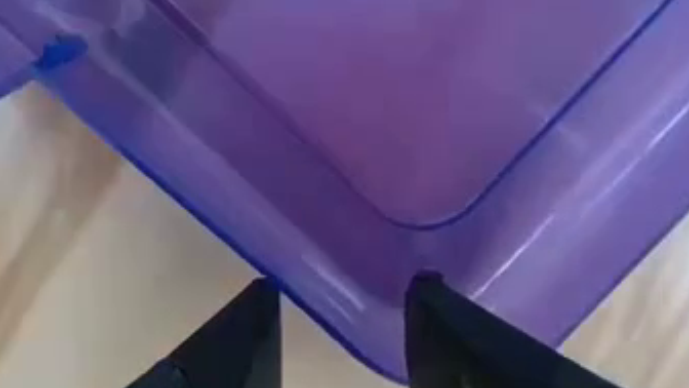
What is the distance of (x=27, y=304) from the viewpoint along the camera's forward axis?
107 millimetres

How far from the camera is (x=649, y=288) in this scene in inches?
5.68

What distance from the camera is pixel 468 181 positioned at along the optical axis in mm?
127

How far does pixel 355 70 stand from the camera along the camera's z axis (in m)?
0.120

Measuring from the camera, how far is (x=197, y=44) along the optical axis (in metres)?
0.112

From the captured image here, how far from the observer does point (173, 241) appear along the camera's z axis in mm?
114

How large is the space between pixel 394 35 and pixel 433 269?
1.72 inches

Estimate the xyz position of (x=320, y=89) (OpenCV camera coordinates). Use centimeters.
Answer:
(-0.4, -1.9, 11.8)

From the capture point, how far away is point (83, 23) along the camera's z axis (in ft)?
0.350

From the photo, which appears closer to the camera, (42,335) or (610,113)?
(42,335)

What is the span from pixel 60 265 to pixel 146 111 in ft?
0.098

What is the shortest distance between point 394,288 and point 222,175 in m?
0.038

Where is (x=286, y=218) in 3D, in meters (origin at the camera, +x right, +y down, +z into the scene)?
(-0.011, 0.004, 0.117)

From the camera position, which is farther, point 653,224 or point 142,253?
point 653,224

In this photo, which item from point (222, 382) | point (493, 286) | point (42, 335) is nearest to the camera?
point (222, 382)

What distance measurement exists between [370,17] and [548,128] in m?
0.040

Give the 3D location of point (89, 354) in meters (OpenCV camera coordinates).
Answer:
(-0.044, 0.028, 0.111)

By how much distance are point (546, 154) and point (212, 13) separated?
0.222ft

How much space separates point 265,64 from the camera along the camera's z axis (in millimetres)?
115

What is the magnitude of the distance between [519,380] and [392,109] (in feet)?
0.204

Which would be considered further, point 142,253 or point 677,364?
point 677,364

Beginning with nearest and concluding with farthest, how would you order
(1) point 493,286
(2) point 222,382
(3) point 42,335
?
(2) point 222,382
(3) point 42,335
(1) point 493,286

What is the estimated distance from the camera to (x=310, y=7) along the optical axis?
11.6cm
